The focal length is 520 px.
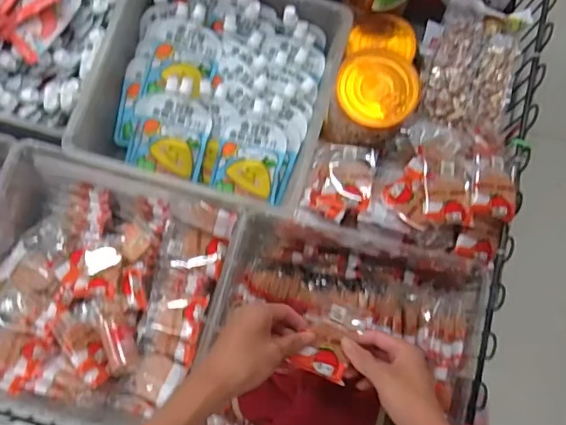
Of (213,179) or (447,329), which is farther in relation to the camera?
(213,179)

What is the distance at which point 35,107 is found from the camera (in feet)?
2.323

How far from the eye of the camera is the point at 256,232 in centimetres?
68.0

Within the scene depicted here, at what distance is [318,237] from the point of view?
649 mm

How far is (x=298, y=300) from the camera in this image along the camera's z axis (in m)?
0.677

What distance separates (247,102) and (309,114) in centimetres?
8.9

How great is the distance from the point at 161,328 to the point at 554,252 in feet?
4.230

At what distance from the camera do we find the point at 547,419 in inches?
55.95

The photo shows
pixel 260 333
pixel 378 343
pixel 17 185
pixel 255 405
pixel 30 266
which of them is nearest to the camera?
pixel 260 333

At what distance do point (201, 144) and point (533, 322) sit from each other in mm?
1243

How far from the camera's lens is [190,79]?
712mm

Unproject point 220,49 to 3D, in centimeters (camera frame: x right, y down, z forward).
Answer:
(-9.2, -23.5, 75.7)

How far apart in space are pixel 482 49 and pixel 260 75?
30.4 centimetres

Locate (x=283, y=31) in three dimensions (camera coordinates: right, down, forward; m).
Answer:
(-0.001, -0.256, 0.747)

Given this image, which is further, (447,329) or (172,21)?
(172,21)

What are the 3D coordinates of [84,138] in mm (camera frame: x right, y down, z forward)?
(-259, -96, 670)

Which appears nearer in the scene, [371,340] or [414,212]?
[371,340]

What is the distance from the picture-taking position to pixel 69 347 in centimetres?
60.8

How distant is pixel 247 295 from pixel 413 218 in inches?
9.12

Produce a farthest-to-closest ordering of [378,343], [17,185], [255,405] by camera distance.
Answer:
[17,185], [255,405], [378,343]

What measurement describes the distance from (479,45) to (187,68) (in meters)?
0.403

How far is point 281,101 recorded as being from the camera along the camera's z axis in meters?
0.733

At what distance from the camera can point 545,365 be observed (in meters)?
1.468
